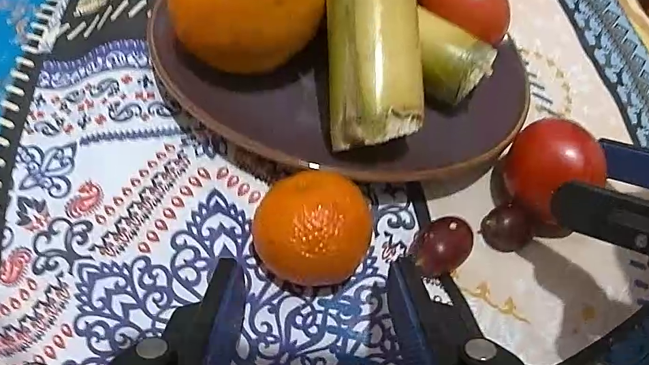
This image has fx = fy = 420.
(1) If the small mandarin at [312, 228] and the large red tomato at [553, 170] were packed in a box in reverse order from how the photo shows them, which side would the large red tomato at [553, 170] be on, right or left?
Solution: left
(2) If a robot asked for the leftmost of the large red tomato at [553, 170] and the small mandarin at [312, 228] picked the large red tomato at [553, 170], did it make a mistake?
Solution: yes
